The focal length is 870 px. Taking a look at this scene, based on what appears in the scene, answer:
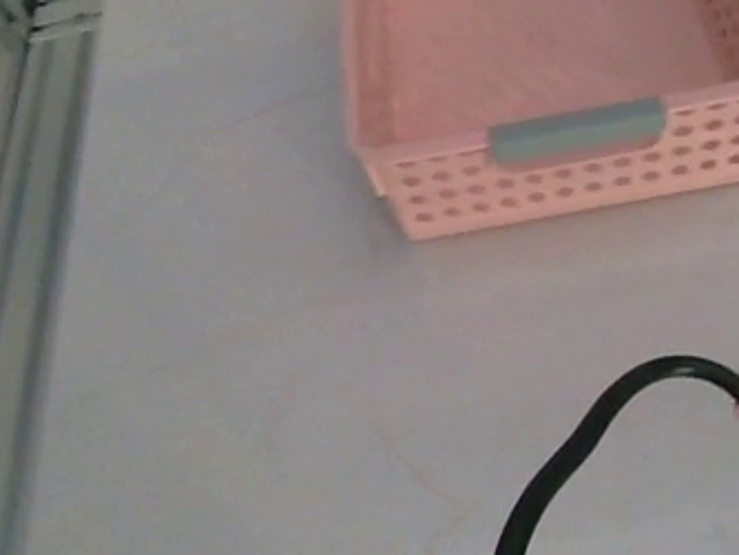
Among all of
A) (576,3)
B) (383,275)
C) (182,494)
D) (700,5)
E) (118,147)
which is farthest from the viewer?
(118,147)

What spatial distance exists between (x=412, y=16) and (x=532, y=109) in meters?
0.12

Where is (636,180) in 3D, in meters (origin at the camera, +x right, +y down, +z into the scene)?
(0.134, -0.049, 0.427)

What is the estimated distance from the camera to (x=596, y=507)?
0.37 m

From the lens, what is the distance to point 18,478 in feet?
1.52

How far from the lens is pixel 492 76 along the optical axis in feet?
1.70

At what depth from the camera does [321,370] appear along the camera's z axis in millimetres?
441

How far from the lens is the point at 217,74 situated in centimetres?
58.6

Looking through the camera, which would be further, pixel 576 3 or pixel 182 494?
pixel 576 3

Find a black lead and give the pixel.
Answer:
(669, 370)

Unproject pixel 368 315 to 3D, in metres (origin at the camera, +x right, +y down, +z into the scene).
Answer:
(0.000, 0.020, 0.452)

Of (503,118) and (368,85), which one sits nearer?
(368,85)

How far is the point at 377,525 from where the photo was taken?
38.9cm

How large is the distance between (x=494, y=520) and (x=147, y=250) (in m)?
0.26

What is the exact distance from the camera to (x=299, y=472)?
16.24 inches

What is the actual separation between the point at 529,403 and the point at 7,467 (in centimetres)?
27.3

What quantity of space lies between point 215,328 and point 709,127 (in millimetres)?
270

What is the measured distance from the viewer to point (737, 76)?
447 mm
